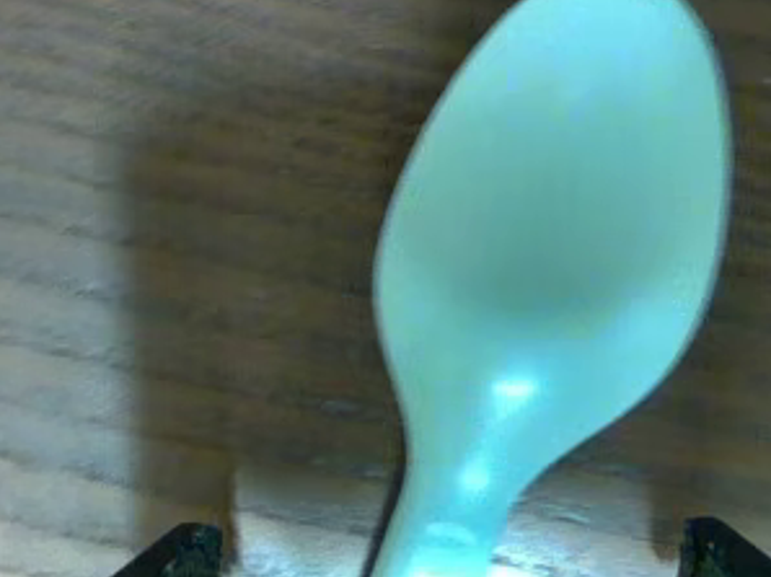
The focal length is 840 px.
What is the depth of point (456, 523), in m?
0.096
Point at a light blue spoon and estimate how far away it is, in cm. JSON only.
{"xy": [560, 203], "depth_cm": 8.6}
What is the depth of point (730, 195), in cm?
9.3
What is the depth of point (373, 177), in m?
0.092
